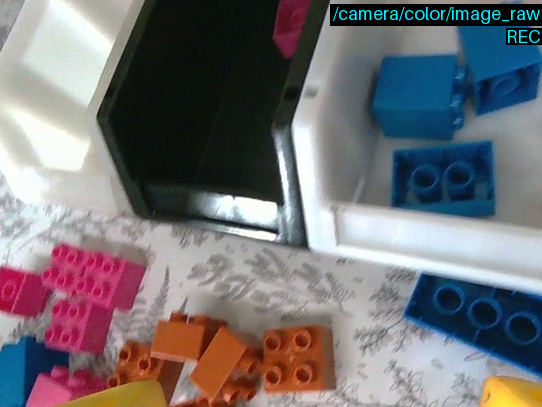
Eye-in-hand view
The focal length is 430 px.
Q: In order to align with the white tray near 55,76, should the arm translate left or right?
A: left
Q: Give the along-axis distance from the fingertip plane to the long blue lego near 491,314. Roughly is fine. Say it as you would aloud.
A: eight centimetres
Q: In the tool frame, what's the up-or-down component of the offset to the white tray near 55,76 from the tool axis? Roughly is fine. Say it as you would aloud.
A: four centimetres up
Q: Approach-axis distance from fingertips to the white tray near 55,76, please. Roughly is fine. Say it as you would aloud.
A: twenty-seven centimetres
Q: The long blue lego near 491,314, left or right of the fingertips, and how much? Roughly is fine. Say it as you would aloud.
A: seven centimetres to the right
